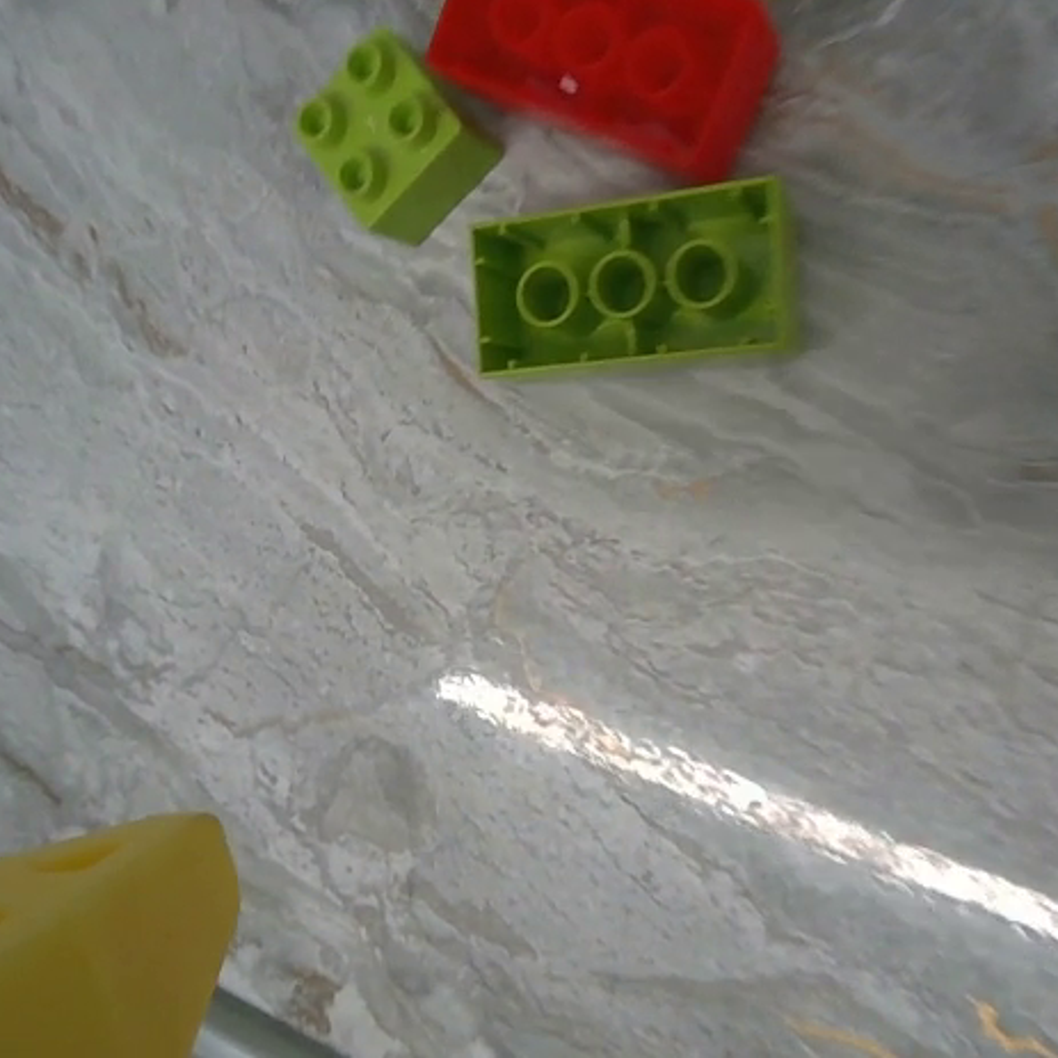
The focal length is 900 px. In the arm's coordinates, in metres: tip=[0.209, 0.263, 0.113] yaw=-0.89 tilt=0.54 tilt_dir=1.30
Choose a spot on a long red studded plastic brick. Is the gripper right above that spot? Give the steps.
Long red studded plastic brick: at (650, 58)
Spot straight below the gripper: (825, 671)
Offset right in the picture ≈ -0.026 m
Offset up in the picture ≈ 0.122 m
Picture right, in the arm's axes = (cos(yaw), sin(yaw)) = (cos(-0.89), sin(-0.89)) = (0.629, -0.777)
Picture up, in the arm's axes = (-sin(yaw), cos(yaw)) = (0.777, 0.629)
Move = offset right * picture right + offset up * picture up = -0.026 * (0.629, -0.777) + 0.122 * (0.777, 0.629) = (0.078, 0.097) m
Target = tip + move = (0.209, 0.263) + (0.078, 0.097) = (0.287, 0.360) m
Length of the move = sqrt(0.078^2 + 0.097^2) = 0.124 m
Lined up (within 0.02 m)? 0.124 >= 0.02, so no
